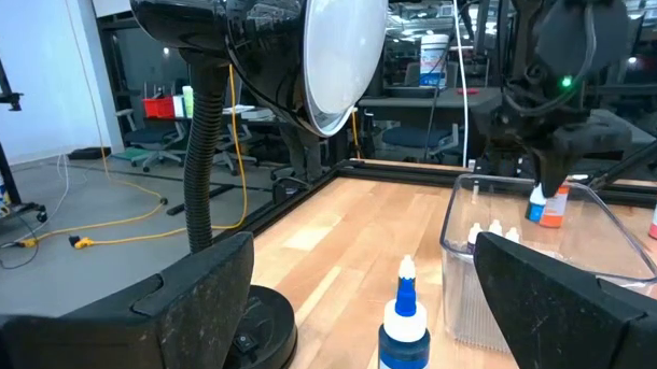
Point (651, 65) and point (627, 40): which is further from the camera? point (651, 65)
Distance between point (651, 65) and point (575, 27) please
Measure in inches. Round it. 122
What is the distance between the camera and point (651, 274) in inches? Round it. 10
what is distance of point (575, 27) to the camera
Measure in inches. Round it. 11
From this vantage point, how far off is point (413, 244) in inches? Round it. 20
How far away from the viewer does point (586, 24) sit in inches? Round it. 11
